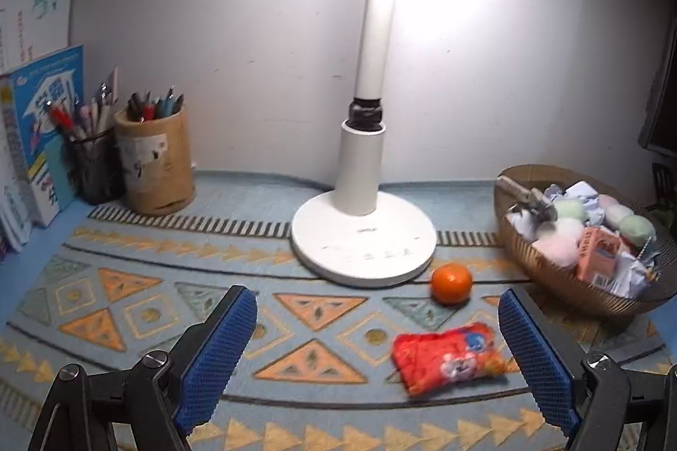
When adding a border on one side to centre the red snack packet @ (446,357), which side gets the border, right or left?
right
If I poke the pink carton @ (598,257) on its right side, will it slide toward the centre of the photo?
yes
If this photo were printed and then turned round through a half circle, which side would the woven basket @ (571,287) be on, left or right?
left
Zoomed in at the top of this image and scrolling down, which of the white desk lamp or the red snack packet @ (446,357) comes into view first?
the white desk lamp
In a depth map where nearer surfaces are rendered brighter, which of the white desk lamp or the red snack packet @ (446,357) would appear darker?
the white desk lamp
